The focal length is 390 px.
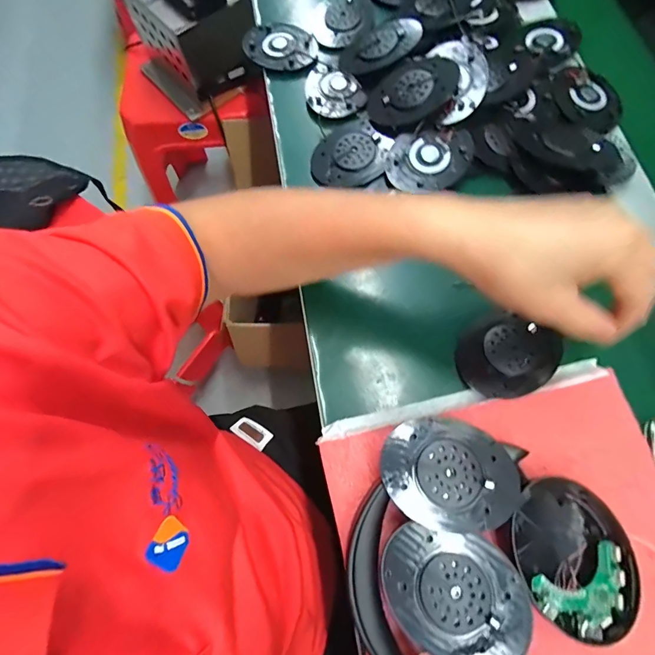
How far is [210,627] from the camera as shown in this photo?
9.32 inches

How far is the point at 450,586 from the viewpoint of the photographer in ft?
0.771

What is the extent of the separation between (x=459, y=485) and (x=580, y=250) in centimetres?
15.5

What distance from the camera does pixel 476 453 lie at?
0.255 meters

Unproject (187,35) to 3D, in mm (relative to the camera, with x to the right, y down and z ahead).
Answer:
(-230, -478, 632)

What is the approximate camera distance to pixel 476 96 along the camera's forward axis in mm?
358

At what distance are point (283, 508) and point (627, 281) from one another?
13.65 inches

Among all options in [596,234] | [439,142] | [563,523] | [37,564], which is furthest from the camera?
[439,142]

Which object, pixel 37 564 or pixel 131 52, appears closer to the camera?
pixel 37 564

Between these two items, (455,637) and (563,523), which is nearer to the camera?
(455,637)

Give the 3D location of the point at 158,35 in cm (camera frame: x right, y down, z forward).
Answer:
(-29.5, -51.1, 67.4)

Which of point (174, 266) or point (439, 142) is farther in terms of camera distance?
point (439, 142)

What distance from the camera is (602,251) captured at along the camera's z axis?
0.629 feet

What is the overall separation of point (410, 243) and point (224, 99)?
734 millimetres

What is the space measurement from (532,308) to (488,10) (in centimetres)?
40.1

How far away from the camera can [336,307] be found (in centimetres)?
44.1

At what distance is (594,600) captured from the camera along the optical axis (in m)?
0.240

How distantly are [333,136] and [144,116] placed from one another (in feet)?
1.944

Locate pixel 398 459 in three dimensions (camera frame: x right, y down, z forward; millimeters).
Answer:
(48, 89, 258)

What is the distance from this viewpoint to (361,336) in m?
0.450

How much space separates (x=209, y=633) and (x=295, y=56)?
20.34 inches

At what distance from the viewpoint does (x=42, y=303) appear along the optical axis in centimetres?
17.6

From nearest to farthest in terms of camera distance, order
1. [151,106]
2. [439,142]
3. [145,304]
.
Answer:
[145,304]
[439,142]
[151,106]
